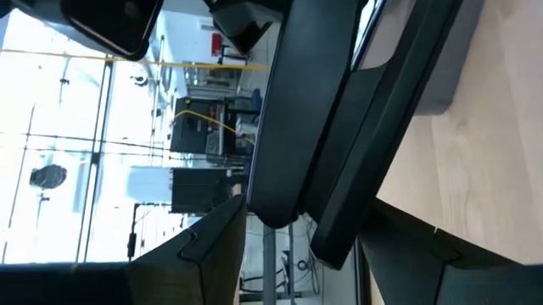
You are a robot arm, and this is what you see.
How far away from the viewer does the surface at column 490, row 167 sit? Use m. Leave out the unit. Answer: 0.26
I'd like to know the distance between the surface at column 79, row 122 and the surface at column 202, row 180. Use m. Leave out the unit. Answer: 1.64
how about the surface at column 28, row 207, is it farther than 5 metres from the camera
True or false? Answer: False
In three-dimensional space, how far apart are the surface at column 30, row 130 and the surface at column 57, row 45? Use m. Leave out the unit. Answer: 1.01
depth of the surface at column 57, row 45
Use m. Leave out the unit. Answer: 3.12
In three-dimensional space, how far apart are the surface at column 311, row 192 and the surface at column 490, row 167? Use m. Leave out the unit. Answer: 0.27
